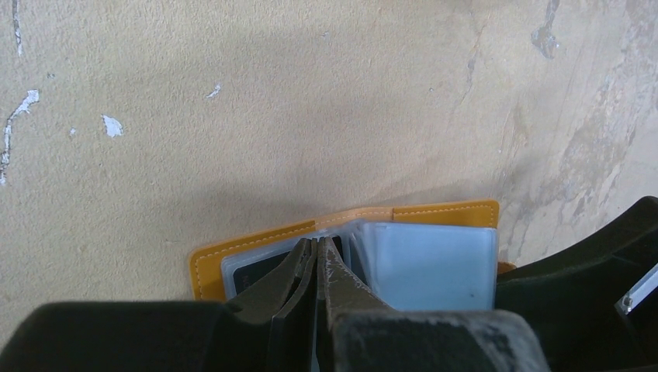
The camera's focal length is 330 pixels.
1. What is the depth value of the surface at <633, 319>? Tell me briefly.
Roughly 0.141m from the viewpoint.
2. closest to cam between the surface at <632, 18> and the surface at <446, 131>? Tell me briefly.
The surface at <446, 131> is nearer.
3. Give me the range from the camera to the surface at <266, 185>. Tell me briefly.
Estimated at 0.145m.
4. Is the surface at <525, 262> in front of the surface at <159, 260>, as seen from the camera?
No
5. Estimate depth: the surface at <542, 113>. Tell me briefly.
About 0.251m from the camera.
